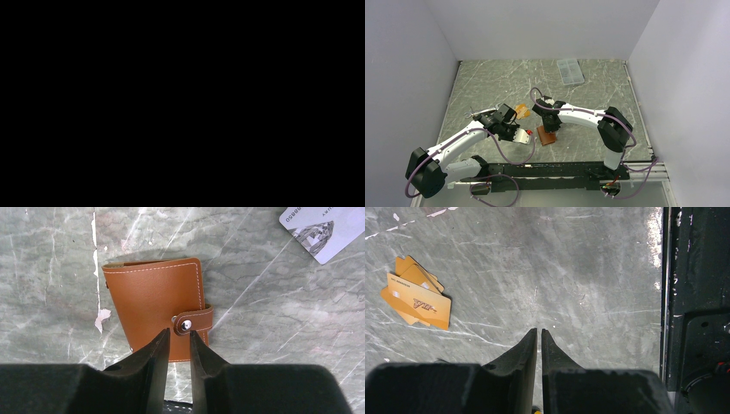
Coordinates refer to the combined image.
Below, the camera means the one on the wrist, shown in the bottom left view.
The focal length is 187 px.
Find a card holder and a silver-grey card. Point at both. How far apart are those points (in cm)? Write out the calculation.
Card holder: at (155, 308), depth ≈ 15.6 cm
Silver-grey card: at (320, 226), depth ≈ 13.0 cm
Offset in the image plane ≈ 13.4 cm
Depth offset = 15.6 - 13.0 = 2.6 cm
Straight-line distance = √(offset in the image plane² + depth offset²) = √(13.4² + 2.6²) = 13.6 cm
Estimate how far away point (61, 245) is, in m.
0.149
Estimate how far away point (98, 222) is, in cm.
13.9
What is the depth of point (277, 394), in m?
0.030
